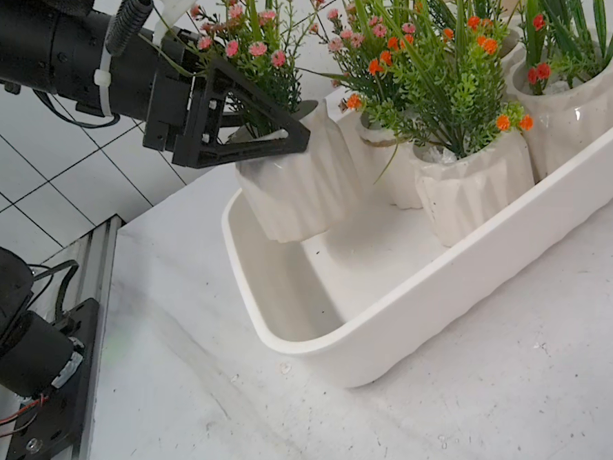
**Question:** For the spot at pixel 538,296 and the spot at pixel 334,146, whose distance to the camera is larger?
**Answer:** The spot at pixel 334,146 lies farther out.

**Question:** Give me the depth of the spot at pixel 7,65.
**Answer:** The depth is 327 millimetres.

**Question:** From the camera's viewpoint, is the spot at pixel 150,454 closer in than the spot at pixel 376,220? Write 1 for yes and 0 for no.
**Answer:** 1

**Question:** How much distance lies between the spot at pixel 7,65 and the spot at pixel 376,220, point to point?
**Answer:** 285 millimetres

